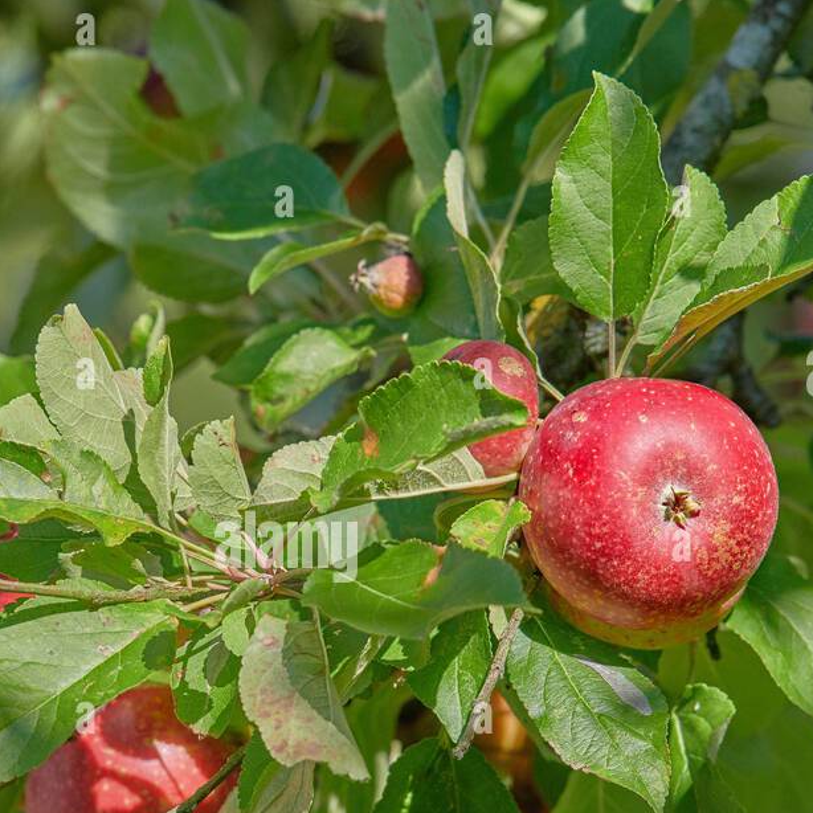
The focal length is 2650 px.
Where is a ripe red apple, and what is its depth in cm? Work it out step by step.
Location: (646, 509)
Edges: (646, 646), (649, 382)
Apparent span = sqrt((649 - 646)^2 + (646 - 382)^2) = 264 px
True span ≈ 6.3 cm
Distance from the camera = focal length * true span / apparent span = 2650 * 6.3 / 264 = 63.2 cm
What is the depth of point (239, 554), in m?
0.64
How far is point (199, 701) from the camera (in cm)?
63.0
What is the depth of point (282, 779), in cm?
63.3
